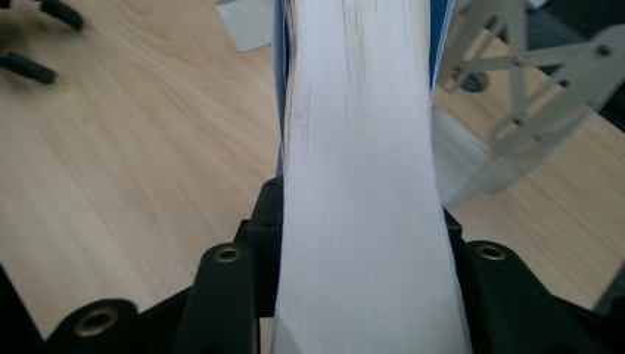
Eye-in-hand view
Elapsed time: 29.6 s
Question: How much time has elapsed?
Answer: 29.6 s

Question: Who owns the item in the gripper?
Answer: The photo can't tell.

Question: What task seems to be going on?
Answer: Gripping a thick book.

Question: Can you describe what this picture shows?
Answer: A black gripper holds a thick book with a blue cover, its page edges facing the camera, above a light wooden surface with a pale metal bracket-like structure on the right.

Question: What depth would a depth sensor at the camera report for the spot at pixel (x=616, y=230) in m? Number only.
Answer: 0.340

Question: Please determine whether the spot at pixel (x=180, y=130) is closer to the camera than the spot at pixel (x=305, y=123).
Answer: Nope

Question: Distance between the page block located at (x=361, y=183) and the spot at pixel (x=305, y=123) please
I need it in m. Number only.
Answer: 0.021

